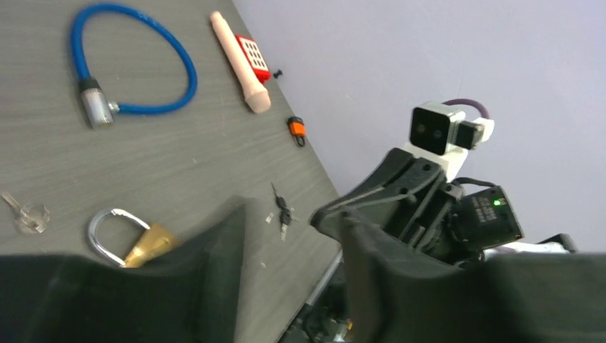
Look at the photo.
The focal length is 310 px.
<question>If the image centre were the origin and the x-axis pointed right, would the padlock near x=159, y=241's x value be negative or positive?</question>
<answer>negative</answer>
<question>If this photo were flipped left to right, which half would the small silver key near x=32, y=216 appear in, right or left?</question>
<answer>right</answer>
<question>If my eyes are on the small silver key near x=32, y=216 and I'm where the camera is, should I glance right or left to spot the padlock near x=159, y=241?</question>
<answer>right</answer>
